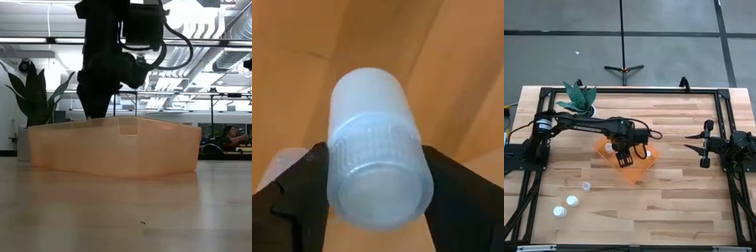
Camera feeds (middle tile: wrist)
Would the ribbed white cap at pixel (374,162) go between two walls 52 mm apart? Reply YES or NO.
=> YES.
